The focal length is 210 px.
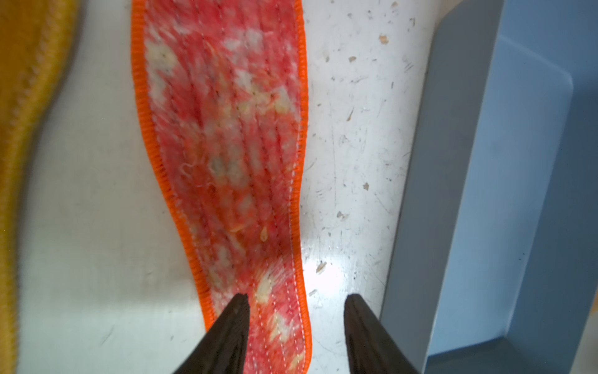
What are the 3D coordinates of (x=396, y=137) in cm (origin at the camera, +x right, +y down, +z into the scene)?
(6.2, -2.8, 13.2)

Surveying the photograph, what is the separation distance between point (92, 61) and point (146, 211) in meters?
0.059

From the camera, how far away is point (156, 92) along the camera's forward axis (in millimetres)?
85

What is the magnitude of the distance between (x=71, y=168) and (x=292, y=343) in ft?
0.440

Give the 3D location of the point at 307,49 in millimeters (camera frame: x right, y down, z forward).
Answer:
(5, -66, 107)

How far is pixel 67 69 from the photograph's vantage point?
3.13 inches

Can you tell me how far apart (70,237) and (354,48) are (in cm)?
15.9

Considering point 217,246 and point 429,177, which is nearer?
point 217,246

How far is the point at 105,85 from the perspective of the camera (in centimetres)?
8.4

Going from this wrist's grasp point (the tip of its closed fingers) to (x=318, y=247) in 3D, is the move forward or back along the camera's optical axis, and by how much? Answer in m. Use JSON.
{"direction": "forward", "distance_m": 0.032}

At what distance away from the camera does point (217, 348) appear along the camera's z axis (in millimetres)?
63

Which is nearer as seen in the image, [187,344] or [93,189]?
[93,189]

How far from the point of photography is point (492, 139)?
0.158 metres

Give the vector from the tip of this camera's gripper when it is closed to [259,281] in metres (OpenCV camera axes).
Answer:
(-0.021, -0.003, 0.015)

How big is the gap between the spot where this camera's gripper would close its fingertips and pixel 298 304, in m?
0.030

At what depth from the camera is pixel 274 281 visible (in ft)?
0.373

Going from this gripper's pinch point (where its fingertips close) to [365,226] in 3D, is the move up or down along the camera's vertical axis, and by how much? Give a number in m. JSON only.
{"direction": "up", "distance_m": 0.026}

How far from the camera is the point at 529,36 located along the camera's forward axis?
0.151 m

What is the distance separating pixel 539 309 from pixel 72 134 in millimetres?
348

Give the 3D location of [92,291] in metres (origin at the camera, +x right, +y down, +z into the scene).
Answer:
(-0.093, 0.045, 0.094)

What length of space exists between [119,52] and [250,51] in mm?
52

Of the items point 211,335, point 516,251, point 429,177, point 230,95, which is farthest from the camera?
point 516,251

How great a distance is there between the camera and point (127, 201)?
92 millimetres

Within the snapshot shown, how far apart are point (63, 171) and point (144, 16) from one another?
2.61 inches

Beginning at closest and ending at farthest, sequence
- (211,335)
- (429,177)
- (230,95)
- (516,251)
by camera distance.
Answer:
1. (211,335)
2. (230,95)
3. (429,177)
4. (516,251)

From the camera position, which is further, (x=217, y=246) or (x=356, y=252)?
(x=356, y=252)

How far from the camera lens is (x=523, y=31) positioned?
5.81 inches
